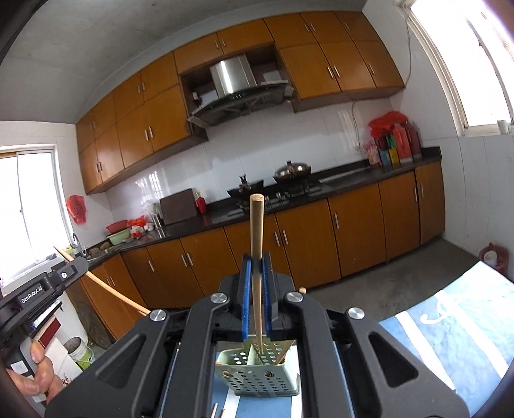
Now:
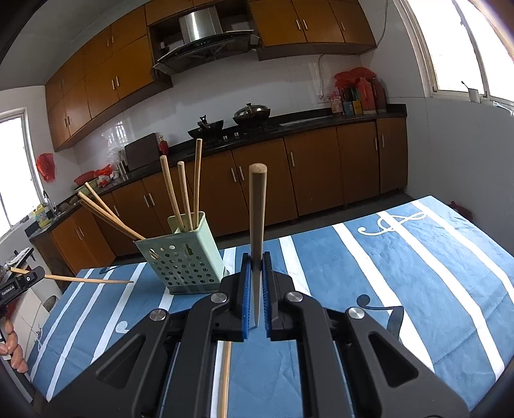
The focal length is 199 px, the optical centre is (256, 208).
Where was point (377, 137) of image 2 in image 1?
[416, 187]
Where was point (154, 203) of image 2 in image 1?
[192, 263]
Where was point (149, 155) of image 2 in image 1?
[186, 211]
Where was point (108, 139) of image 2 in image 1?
[142, 189]
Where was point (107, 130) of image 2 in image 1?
[141, 179]
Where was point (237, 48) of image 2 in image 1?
[272, 100]
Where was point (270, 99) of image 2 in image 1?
[308, 154]
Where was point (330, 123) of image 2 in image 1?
[372, 179]
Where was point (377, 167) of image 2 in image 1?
[417, 218]
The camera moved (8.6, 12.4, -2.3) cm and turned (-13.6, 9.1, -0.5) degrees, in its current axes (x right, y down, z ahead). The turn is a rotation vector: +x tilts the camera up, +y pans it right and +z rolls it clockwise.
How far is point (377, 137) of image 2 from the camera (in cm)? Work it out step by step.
Match in image 1: (416, 187)
Lens distortion: too large to triangulate
Depth ≈ 132.2 cm
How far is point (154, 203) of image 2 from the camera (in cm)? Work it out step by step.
Match in image 1: (192, 263)
Lens distortion: too large to triangulate
Depth ≈ 146.6 cm
